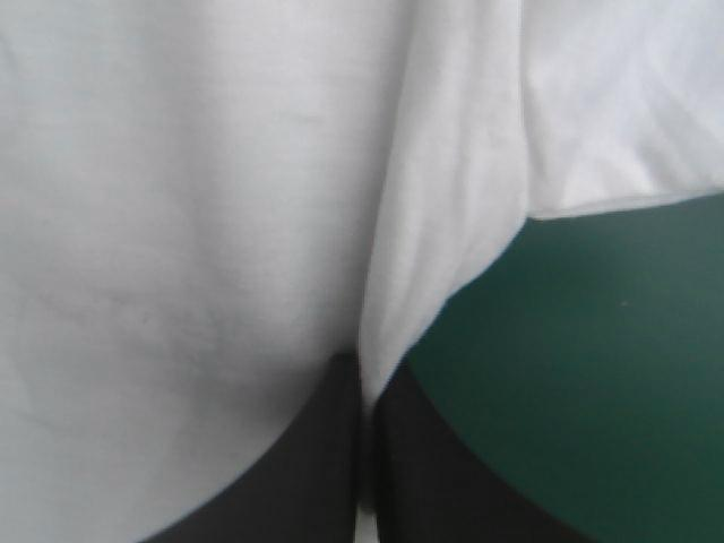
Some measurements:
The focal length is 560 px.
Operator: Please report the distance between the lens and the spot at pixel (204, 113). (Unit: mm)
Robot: 90 mm
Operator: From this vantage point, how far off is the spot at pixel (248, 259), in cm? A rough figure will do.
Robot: 10 cm
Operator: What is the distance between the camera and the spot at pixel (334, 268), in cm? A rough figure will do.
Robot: 10 cm
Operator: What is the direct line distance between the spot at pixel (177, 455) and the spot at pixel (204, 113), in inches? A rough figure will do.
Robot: 3 in
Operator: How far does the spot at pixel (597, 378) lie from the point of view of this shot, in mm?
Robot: 106 mm
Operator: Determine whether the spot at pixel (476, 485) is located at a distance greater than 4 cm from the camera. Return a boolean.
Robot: True
